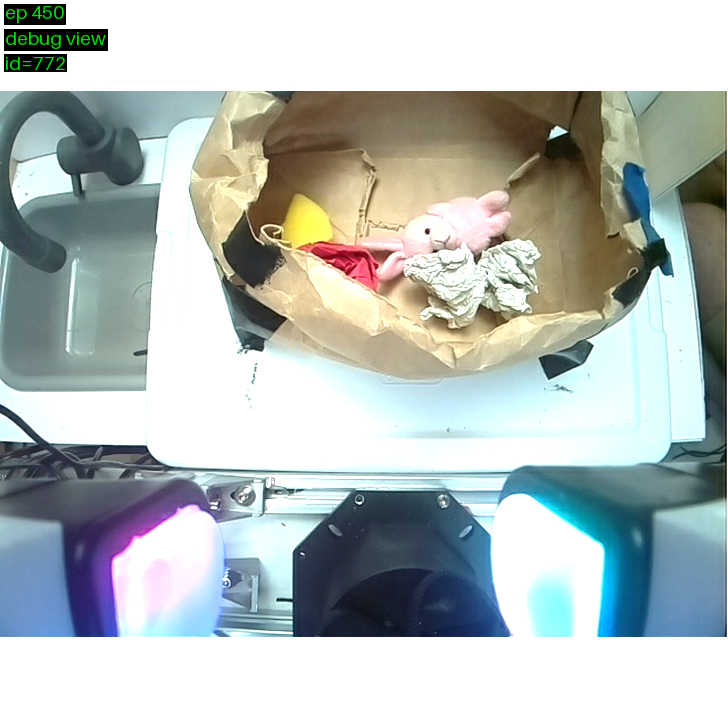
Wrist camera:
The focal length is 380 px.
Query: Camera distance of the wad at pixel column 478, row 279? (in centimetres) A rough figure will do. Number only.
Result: 25
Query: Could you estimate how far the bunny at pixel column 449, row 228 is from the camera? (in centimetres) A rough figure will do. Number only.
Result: 26
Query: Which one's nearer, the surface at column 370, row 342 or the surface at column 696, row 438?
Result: surface at column 370, row 342
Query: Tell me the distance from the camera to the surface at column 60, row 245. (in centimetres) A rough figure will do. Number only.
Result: 34
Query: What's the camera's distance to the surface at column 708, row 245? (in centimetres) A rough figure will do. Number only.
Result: 40
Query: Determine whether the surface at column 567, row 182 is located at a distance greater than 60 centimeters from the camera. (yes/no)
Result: No
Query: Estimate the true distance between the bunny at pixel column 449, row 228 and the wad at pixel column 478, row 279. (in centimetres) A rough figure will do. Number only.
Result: 4
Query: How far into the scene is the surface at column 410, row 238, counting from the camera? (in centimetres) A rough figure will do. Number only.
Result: 27
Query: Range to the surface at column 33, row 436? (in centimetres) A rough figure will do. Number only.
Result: 30
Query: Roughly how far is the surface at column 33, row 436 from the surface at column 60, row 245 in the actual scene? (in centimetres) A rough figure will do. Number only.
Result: 18
